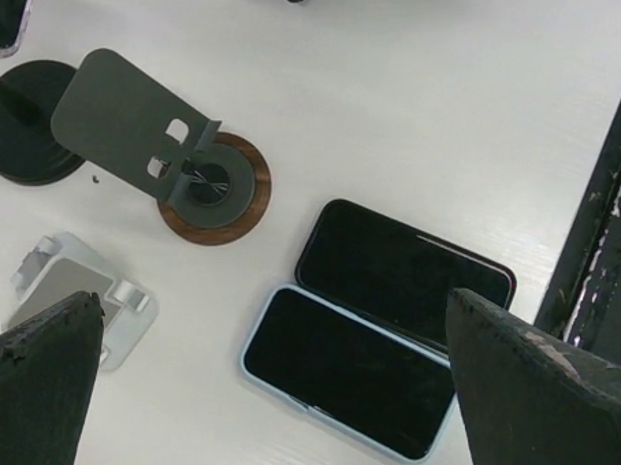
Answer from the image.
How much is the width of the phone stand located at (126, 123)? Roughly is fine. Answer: 7 cm
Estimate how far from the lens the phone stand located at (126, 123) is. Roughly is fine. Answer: 38 cm
